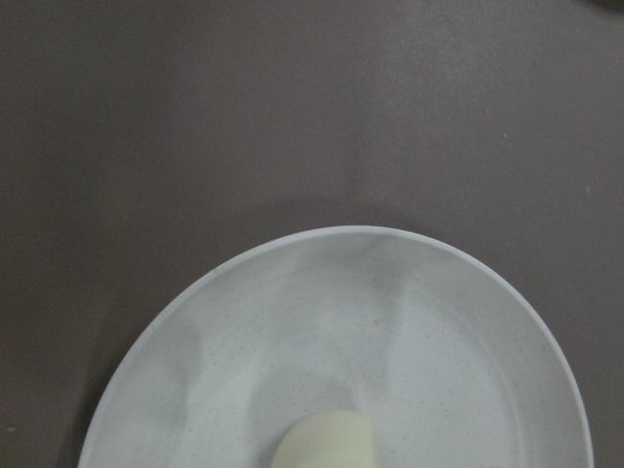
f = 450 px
Input: Would you say the point at (394,346) lies more than 16 in from where the camera is?
Output: No
Input: Would you say the point at (182,221) lies more than 10 in from where the camera is?
Output: No
Input: Would you say the point at (384,182) lies more than 20 in from where the camera is?
Output: No
Input: Would you say the point at (151,58) lies more than 6 in from where the camera is?
Output: Yes
Input: Would you say the point at (609,325) lies more than 6.8 in from where the camera is?
Output: Yes
Input: Would you say the point at (414,354) lies more than 4 in from where the camera is?
Output: Yes
Input: Give me the depth of the point at (604,114). (Unit: inches)
Output: Roughly 9.2 in
Input: How far is it from the point at (609,325) over to the point at (394,346) (inches)?
Output: Roughly 4.6 in
